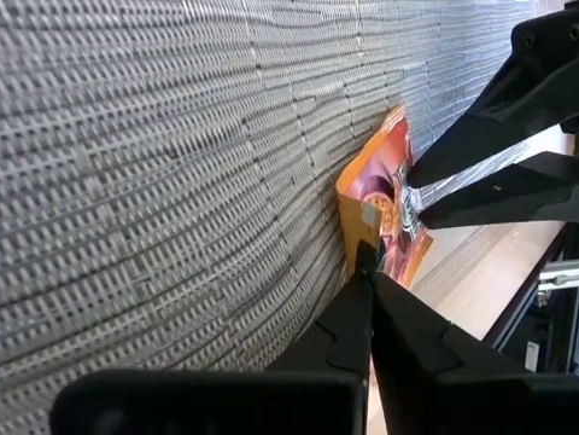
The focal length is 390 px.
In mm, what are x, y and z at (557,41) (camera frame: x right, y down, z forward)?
(94, -62, 129)

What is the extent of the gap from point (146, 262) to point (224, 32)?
50 mm

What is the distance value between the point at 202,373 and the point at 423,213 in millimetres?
131

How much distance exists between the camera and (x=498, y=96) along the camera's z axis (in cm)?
14.4

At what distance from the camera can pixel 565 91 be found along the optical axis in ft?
0.402

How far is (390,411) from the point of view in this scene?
0.256ft

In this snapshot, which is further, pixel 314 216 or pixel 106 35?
pixel 314 216

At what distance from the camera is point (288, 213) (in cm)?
10.2

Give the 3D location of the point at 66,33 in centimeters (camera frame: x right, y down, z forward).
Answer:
(-3.5, -2.9, 6.4)

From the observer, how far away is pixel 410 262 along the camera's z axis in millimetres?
148

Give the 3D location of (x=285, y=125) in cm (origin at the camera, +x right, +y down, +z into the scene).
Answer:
(-0.1, -2.3, 9.7)

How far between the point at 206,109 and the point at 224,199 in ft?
0.064

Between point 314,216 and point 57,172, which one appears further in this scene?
point 314,216

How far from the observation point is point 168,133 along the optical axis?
7.8 centimetres

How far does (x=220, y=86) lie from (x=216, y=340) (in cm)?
5.7

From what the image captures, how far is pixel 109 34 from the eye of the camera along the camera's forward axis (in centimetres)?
6.8

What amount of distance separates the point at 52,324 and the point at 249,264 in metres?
0.041

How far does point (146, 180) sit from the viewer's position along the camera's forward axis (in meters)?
0.076

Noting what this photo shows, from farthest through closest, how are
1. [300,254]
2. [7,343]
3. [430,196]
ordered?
1. [430,196]
2. [300,254]
3. [7,343]

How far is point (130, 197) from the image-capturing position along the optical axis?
7.5 cm

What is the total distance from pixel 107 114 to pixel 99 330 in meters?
0.039

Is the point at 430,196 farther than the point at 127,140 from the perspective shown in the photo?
Yes

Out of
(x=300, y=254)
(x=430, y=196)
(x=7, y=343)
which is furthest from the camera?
(x=430, y=196)
